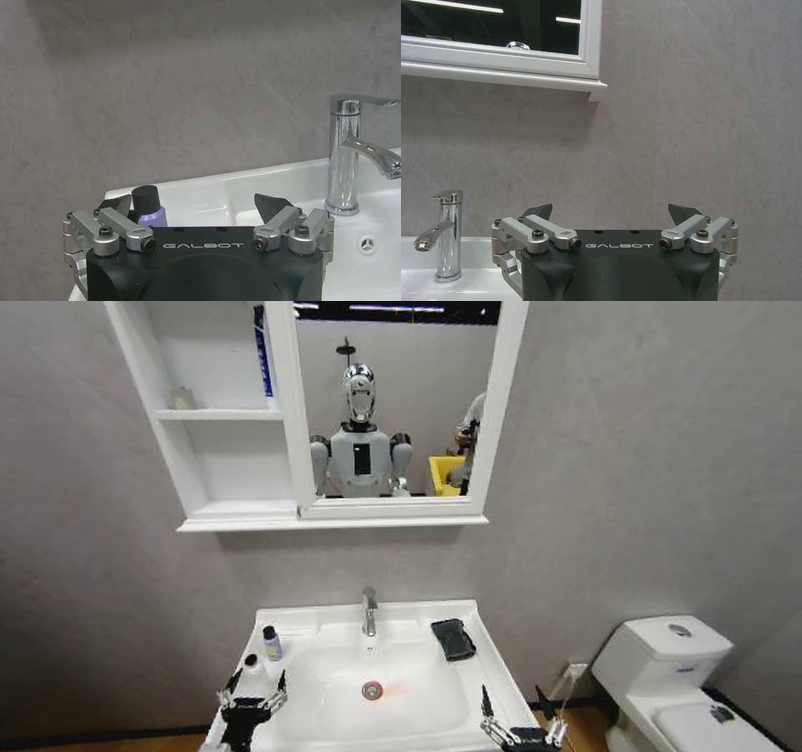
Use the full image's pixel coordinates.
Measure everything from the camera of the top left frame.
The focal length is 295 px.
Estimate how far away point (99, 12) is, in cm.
47.4
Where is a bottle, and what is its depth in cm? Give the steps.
Location: (150, 206)
Opposite edges: (134, 209), (161, 204)
Size in the image = sqrt((161 - 134)^2 + (209 - 204)^2) = 27 px
True size ≈ 3.3 cm
Depth = focal length * true size / size in the image = 295 * 3.3 / 27 = 36.1 cm
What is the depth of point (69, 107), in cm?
50.6
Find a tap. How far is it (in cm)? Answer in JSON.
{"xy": [348, 156], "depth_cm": 44.7}
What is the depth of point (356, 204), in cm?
47.6
